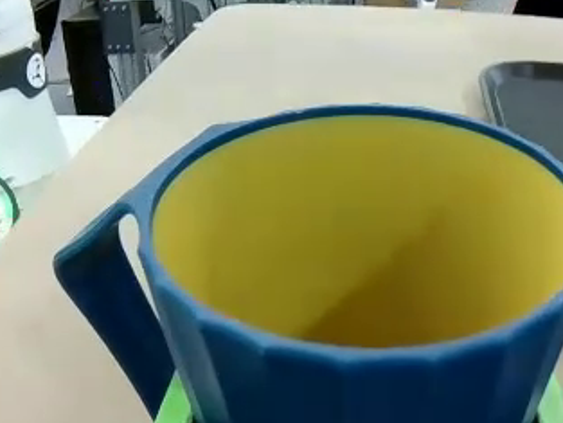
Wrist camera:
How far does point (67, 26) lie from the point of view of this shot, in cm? roughly 222.7 centimeters
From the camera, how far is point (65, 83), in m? roughly 2.976 meters
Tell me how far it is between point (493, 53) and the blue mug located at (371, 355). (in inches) roughly 23.5 inches
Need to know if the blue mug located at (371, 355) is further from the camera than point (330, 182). no
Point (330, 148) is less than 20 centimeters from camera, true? yes
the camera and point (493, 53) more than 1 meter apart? no
